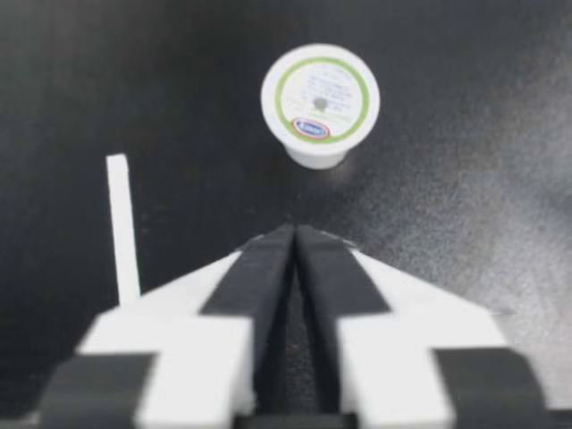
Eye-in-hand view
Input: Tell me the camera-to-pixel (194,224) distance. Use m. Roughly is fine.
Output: 0.27
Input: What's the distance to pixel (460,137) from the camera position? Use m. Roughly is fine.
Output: 0.28
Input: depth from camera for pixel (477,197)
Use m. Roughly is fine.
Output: 0.27
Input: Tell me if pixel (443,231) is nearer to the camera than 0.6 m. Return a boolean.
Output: true
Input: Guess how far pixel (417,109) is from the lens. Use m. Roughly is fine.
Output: 0.28
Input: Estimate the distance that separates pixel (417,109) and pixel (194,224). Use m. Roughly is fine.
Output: 0.12
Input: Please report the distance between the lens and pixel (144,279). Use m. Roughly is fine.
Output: 0.26
